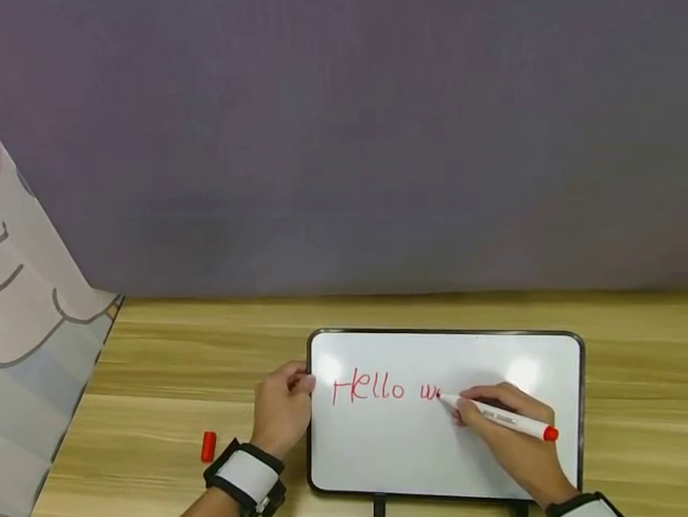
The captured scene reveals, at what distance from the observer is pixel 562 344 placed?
557 millimetres

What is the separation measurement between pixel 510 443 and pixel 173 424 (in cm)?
41.0

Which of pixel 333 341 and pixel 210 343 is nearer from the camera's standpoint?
pixel 333 341

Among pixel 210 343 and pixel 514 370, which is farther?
pixel 210 343

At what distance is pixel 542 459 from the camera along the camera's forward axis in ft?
1.524

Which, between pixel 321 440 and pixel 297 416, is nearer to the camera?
pixel 297 416

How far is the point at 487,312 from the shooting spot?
0.723m

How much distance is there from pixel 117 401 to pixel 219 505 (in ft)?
1.029

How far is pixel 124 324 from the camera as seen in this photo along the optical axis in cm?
72.9

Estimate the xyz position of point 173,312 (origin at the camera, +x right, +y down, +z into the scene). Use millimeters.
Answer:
(-271, 96, 746)

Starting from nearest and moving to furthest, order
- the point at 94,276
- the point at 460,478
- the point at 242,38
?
the point at 242,38, the point at 460,478, the point at 94,276

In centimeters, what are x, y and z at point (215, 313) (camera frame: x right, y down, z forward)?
(-20.2, 9.6, 74.6)

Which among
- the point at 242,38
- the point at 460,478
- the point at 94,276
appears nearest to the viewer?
the point at 242,38

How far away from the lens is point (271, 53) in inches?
18.07

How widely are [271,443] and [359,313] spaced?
327 millimetres

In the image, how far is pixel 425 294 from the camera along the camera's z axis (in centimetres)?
78.9

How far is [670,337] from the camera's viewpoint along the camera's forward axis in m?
0.711

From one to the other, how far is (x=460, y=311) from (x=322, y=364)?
269 mm

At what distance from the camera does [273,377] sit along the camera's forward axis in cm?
51.5

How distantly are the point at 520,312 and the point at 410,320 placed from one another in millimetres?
160

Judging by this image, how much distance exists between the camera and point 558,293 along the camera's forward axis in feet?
2.605

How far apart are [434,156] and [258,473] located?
1.313ft

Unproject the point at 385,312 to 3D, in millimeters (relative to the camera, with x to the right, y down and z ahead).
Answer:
(61, 91, 738)
